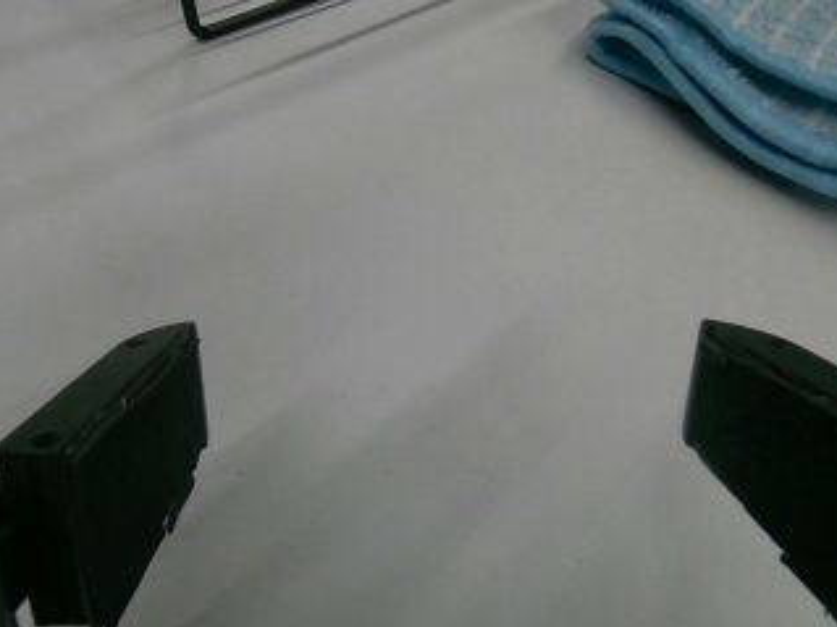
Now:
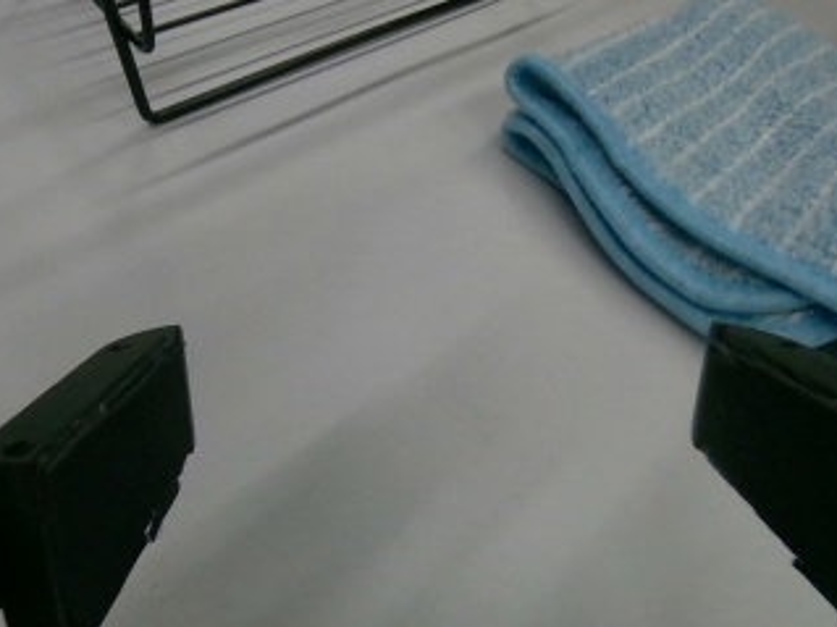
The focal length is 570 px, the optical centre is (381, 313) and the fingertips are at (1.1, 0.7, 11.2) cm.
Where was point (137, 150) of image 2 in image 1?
[186, 64]
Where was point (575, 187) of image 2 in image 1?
[680, 77]
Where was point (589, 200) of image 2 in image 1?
[697, 86]
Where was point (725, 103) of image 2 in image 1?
out of view
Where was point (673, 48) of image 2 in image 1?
out of view
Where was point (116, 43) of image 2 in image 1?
out of view
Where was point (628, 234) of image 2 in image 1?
[744, 112]
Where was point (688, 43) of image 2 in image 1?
out of view
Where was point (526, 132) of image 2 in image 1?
[616, 33]
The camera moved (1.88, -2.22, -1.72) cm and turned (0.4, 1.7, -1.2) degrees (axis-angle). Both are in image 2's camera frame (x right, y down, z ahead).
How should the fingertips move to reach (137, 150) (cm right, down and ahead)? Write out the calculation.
In image 1: (186, 64)
Lens distortion: small
With the camera's turn undone = (186, 64) rotated by (-0.4, -1.7, 1.2) degrees = (173, 62)
Disparity in y = 62 - 150 = -88 px
Pixels from centre = 62 - 313 = -251 px
Depth = (focal length * move down - pixels from centre * move ahead) / disparity = (570 * (-2.22) - (-251) * (-1.72)) / (-88) = (-1265.4 - 431.72) / (-88) = -1697.12 / (-88) = 19.3 cm
Right of the camera = (x - centre x) * depth / focal length = (137 - 381) * 19.3 / 570 = -8.3 cm
Down from the camera = (y - centre y) * depth / focal length = (150 - 313) * 19.3 / 570 = -5.5 cm
Offset = (right, down, depth) - fingertips = (-8.3, -5.5, 19.3) - (1.1, 0.7, 11.2) = (-9.4, -6.2, 8.1) cm
Between the fingers? no
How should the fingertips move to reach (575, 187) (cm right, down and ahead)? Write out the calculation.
In image 1: (680, 77)
Lens distortion: small
With the camera's turn undone = (680, 77) rotated by (-0.4, -1.7, 1.2) degrees = (663, 91)
Disparity in y = 91 - 187 = -96 px
Pixels from centre = 91 - 313 = -222 px
Depth = (focal length * move down - pixels from centre * move ahead) / disparity = (570 * (-2.22) - (-222) * (-1.72)) / (-96) = (-1265.4 - 381.84) / (-96) = -1647.24 / (-96) = 17.2 cm
Right of the camera = (x - centre x) * depth / focal length = (575 - 381) * 17.2 / 570 = 5.9 cm
Down from the camera = (y - centre y) * depth / focal length = (187 - 313) * 17.2 / 570 = -3.8 cm
Offset = (right, down, depth) - fingertips = (5.9, -3.8, 17.2) - (1.1, 0.7, 11.2) = (4.8, -4.5, 6.0) cm
Between the fingers? no
